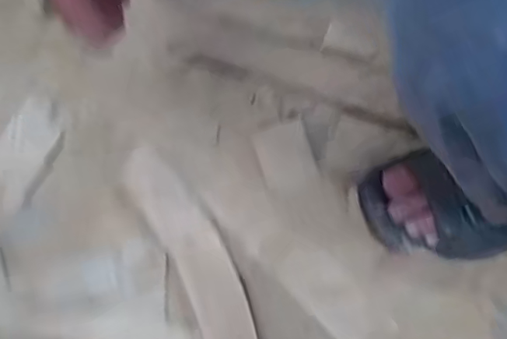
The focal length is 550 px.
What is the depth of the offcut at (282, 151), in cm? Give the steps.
Edge pixels: (273, 125), (298, 190)
True size ≈ 6.8 cm
Size in pixels = √((298 - 273)² + (190 - 125)²) = 70 px
Distance from the camera = focal length · true size / size in pixels = 550 · 6.8 / 70 = 53.4 cm
